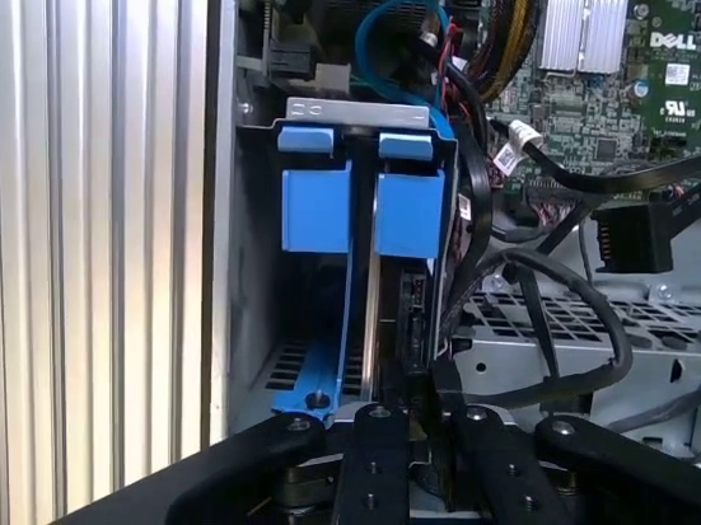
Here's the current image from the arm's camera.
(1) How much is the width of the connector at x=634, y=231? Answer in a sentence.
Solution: The real width of the connector at x=634, y=231 is roughly 1.4 cm.
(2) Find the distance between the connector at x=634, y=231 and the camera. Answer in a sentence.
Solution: The z-distance from the camera to the connector at x=634, y=231 is 10.2 cm.
